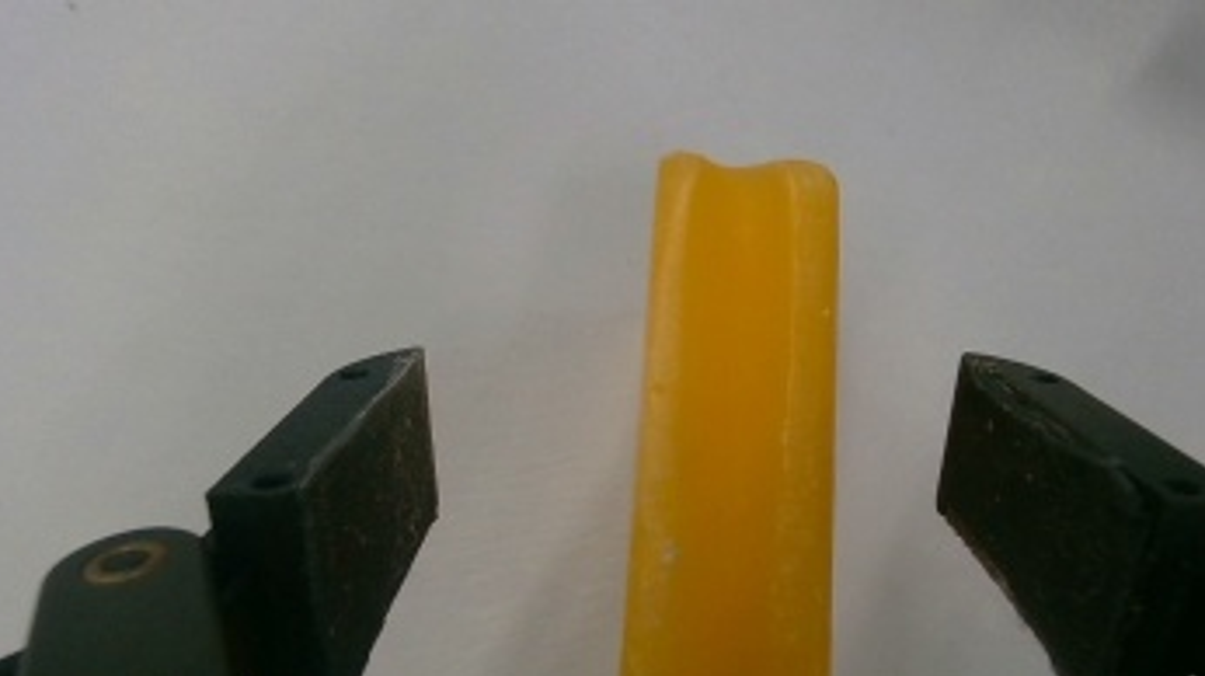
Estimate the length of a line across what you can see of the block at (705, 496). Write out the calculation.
Real size ≈ 2.9 cm
Opposite edges: (635, 494), (833, 502)
Apparent size = √((833 - 635)² + (502 - 494)²) = 198 px
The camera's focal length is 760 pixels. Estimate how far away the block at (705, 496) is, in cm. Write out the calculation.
Depth = focal length × real size / apparent size = 760 × 2.9 / 198 = 11.1 cm
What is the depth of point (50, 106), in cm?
19.8
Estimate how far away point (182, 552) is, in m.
0.072
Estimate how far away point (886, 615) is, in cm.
17.2
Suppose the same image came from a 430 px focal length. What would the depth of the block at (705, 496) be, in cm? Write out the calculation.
Depth = focal length × real size / apparent size = 430 × 2.9 / 198 = 6.3 cm
